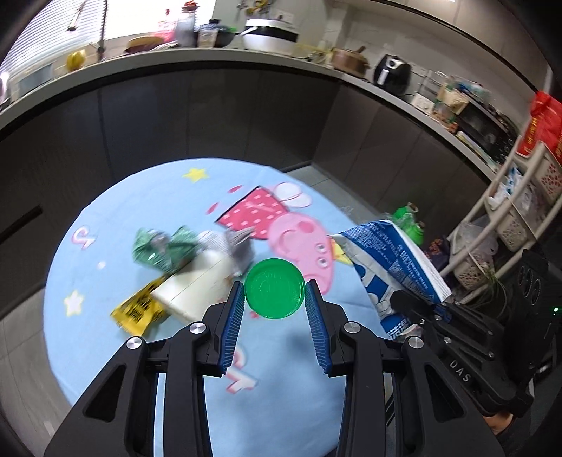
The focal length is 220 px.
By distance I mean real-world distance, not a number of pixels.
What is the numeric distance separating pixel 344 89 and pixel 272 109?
1.998ft

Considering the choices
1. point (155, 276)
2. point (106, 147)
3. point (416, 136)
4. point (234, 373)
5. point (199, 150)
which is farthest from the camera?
point (416, 136)

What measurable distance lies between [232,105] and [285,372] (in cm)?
96.0

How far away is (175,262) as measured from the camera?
0.202 m

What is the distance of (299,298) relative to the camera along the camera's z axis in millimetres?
126

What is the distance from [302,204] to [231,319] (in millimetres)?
347

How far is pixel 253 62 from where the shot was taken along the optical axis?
693 millimetres

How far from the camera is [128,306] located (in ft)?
0.623

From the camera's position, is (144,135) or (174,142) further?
(174,142)

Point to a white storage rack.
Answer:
(520, 197)

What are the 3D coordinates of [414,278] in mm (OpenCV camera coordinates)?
(120, 36, 157)

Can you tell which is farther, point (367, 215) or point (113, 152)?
point (367, 215)

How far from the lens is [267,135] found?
1103 millimetres

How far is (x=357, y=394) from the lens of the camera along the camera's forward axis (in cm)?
4.3

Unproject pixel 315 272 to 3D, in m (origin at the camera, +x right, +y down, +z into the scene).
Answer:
(0.059, 0.054, 0.319)

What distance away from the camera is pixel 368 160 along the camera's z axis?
1296 mm

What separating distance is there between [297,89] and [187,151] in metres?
0.678

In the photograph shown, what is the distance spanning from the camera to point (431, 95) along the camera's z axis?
37.14 inches
